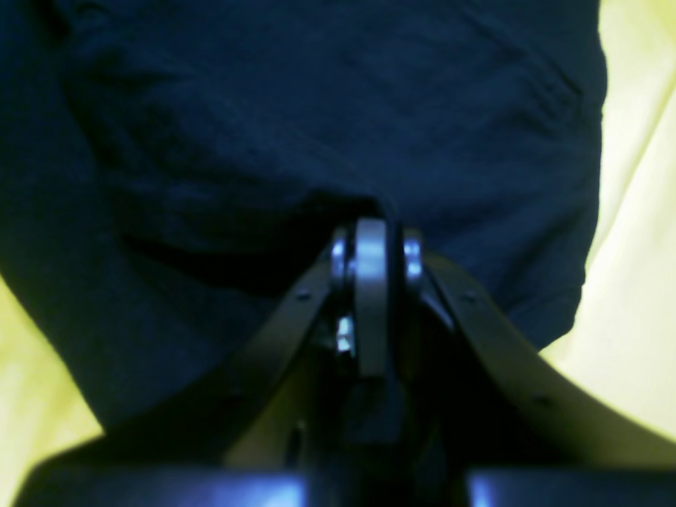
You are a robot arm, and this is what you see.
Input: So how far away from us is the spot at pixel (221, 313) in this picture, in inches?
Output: 6.0 inches.
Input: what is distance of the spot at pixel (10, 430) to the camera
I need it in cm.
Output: 14.6 centimeters from the camera.
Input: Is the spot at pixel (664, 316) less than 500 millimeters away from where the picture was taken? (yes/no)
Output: yes
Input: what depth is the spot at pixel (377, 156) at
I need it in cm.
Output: That's 18.5 centimeters.
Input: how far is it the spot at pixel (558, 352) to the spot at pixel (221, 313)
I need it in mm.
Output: The distance is about 178 millimeters.
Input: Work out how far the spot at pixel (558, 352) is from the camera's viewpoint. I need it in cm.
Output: It's roughly 20.4 centimeters from the lens.
